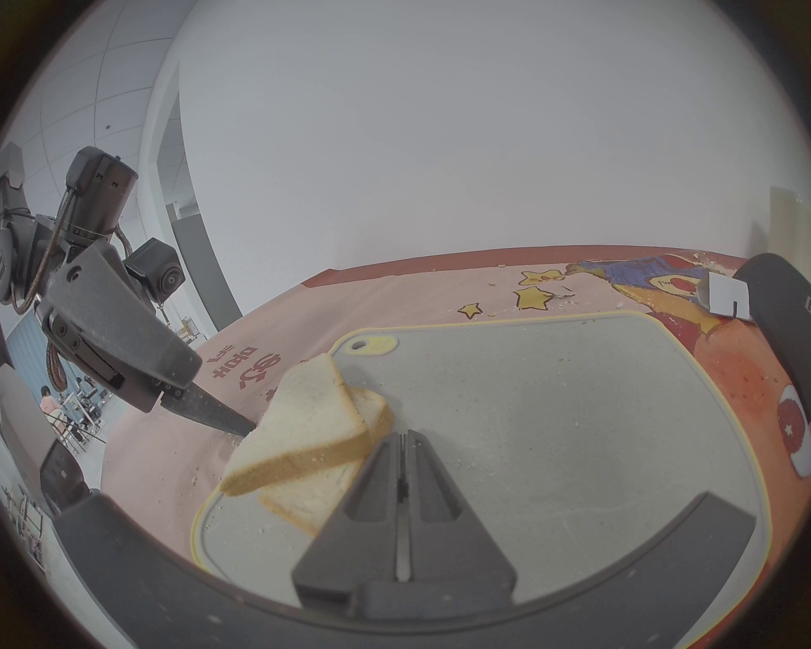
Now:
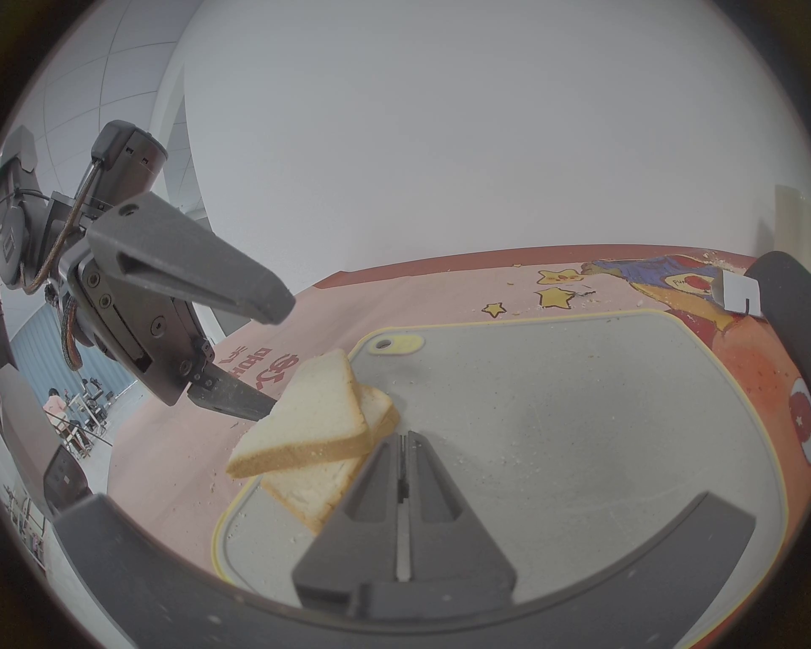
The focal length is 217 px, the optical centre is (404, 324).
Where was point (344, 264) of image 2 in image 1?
[333, 262]
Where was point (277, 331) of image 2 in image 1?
[264, 330]
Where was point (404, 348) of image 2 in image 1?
[379, 349]
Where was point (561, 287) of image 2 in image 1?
[540, 287]
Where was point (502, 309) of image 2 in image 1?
[478, 310]
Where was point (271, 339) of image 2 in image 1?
[257, 338]
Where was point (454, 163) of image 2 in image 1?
[440, 162]
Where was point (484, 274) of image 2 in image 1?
[467, 274]
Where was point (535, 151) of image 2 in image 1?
[522, 150]
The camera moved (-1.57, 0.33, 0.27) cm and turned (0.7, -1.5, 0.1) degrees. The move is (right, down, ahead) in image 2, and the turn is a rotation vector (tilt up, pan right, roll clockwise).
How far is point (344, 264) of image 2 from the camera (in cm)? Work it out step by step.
Same point in image 1: (333, 262)
Lens distortion: small
Corrected for the turn = (333, 262) rotated by (-0.7, 1.5, -0.1) degrees = (339, 265)
Shift in x = 339 - 344 = -5 px, too small to triangulate
Depth ≈ 53.8 cm
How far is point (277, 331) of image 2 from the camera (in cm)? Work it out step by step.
Same point in image 1: (264, 330)
Lens distortion: too large to triangulate
Depth ≈ 29.8 cm
